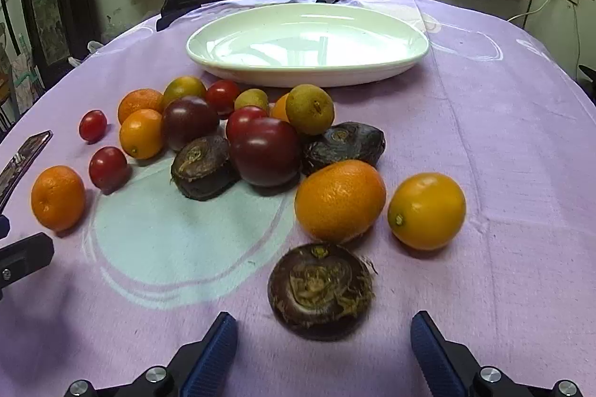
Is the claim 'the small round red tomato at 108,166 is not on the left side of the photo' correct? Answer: No
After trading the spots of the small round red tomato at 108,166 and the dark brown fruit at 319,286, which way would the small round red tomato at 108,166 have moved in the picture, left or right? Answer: Right
